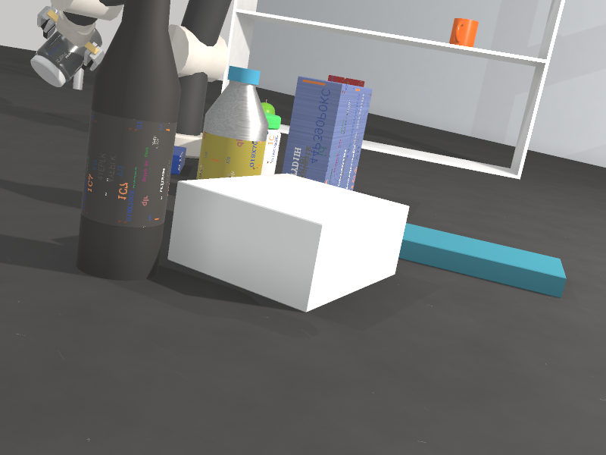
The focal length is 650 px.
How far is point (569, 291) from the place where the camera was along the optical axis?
65.8cm

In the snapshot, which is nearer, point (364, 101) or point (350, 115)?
point (350, 115)

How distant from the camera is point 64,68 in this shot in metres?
1.264

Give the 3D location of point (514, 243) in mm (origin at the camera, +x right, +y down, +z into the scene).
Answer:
(277, 20, 854)

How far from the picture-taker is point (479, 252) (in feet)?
2.183

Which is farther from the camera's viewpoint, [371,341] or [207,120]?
[207,120]

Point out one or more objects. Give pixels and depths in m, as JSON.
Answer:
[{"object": "jar", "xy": [60, 58], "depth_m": 1.256}, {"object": "box", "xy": [326, 131], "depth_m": 0.802}]

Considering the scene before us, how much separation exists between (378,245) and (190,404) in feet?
0.890

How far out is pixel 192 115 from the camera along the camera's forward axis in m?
1.079

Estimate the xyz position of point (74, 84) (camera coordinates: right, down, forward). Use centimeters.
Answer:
(-71.0, -44.4, 202.7)

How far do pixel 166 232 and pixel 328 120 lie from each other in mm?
282

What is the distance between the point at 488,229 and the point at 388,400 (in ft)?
1.983

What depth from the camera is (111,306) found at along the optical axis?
418 mm

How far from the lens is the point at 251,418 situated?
315 mm

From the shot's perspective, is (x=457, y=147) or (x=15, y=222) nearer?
(x=15, y=222)

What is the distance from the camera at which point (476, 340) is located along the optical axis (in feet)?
1.558

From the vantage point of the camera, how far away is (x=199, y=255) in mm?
513

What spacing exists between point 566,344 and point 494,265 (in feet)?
0.496
